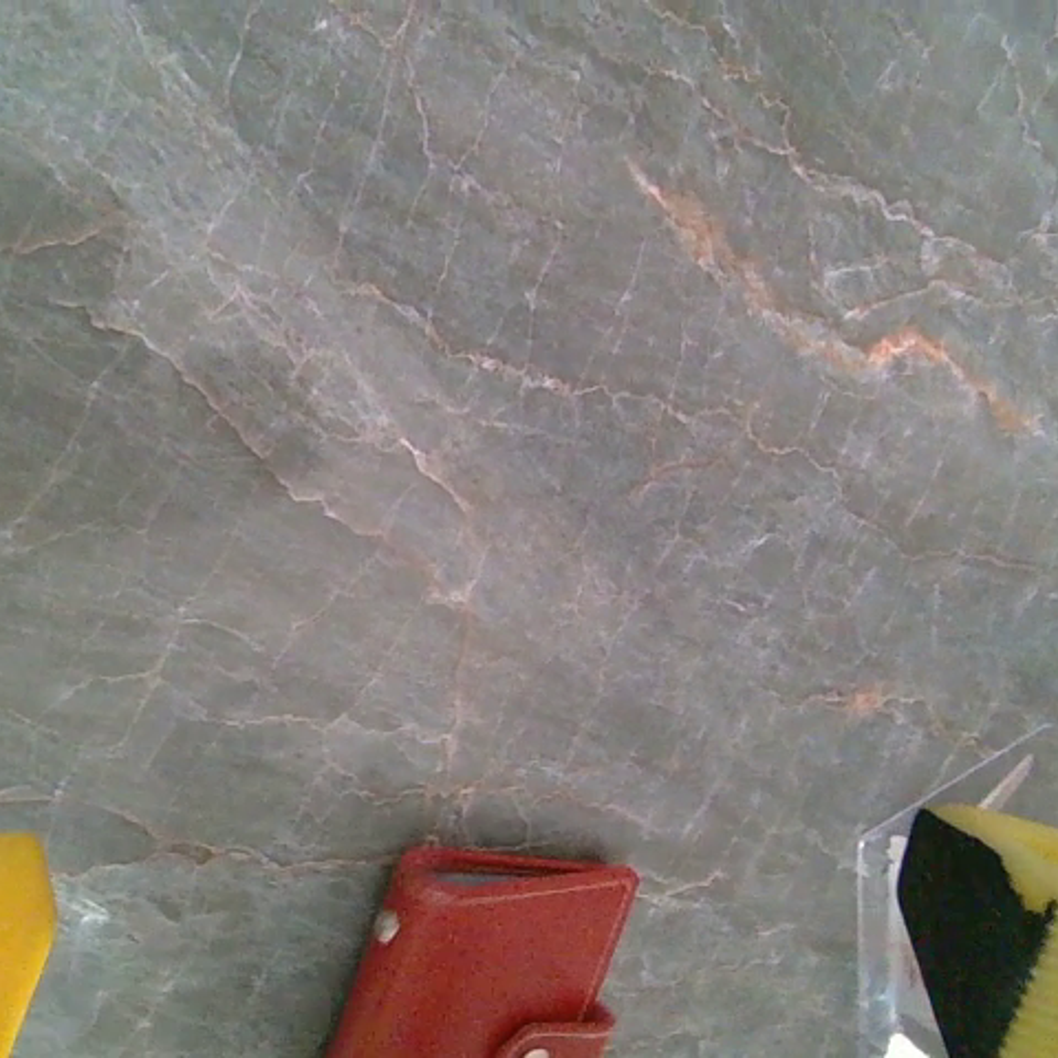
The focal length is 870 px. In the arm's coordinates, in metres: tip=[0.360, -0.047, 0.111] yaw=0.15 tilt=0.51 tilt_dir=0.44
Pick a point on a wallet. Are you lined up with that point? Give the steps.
Wallet: at (488, 953)
Going straight down, the gripper lands at: (247, 572)
Offset right in the image ~ 0.047 m
Offset up in the image ~ -0.108 m
Image right, in the arm's axes = (cos(yaw), sin(yaw)) = (cos(0.15), sin(0.15)) = (0.989, 0.149)
Image up, in the arm's axes = (-sin(yaw), cos(yaw)) = (-0.149, 0.989)
Move = offset right * image right + offset up * image up = 0.047 * (0.989, 0.149) + (-0.108) * (-0.149, 0.989) = (0.063, -0.100) m
New position = tip + move = (0.360, -0.047) + (0.063, -0.100) = (0.423, -0.147) m
Length of the move = sqrt(0.063**2 + (-0.100)**2) = 0.118 m
Lined up (within 0.02 m)? 0.118 >= 0.02, so no
